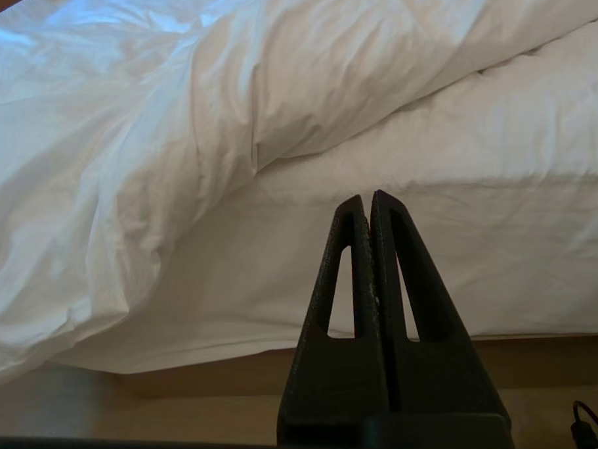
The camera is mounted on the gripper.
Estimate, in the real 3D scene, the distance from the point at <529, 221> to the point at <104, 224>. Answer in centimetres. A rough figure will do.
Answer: approximately 39 centimetres
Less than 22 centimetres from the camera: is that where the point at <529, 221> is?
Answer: no
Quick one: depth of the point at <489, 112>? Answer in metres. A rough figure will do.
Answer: approximately 0.42 metres
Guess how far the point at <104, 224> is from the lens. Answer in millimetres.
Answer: approximately 332 millimetres
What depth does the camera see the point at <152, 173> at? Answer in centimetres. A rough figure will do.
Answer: approximately 33 centimetres
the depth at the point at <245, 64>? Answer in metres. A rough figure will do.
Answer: approximately 0.36 metres
